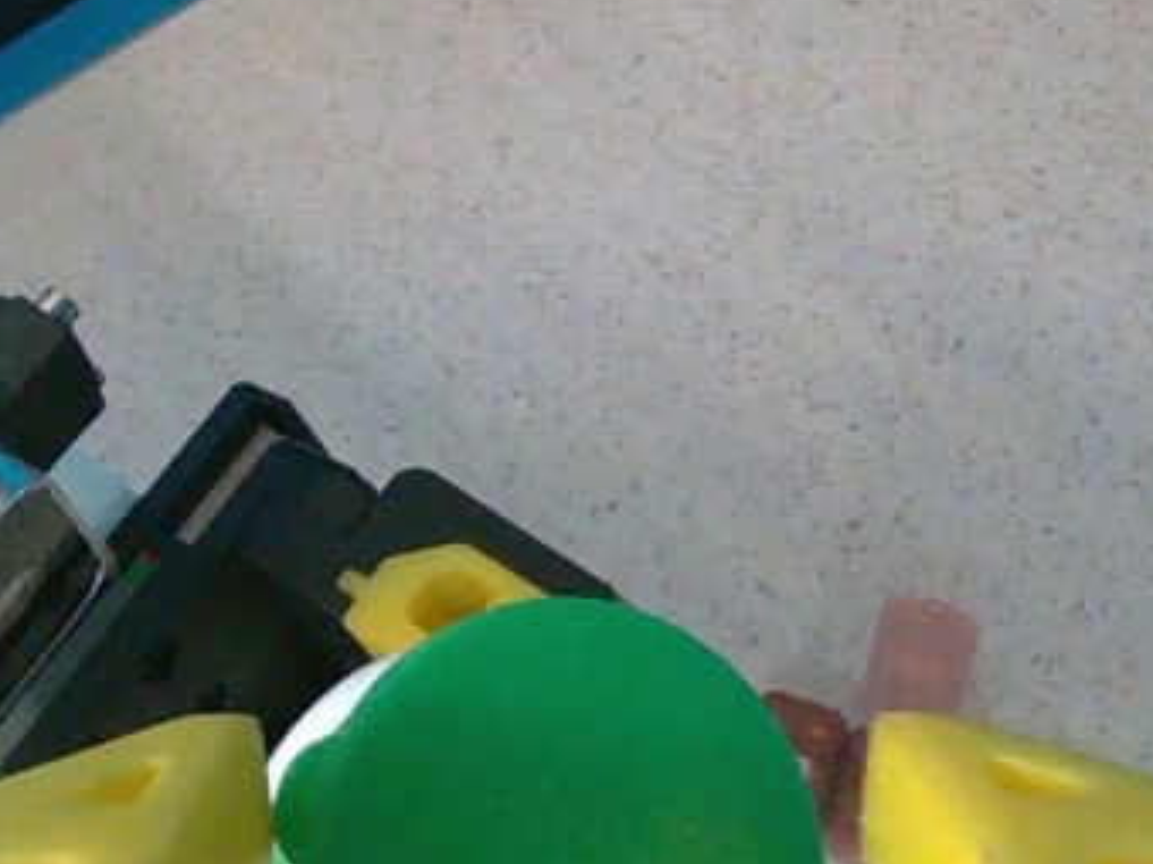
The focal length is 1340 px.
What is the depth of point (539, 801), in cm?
8.8
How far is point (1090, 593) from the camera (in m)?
0.43
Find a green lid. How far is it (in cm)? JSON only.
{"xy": [552, 841], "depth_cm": 8.6}
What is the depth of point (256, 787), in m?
0.09
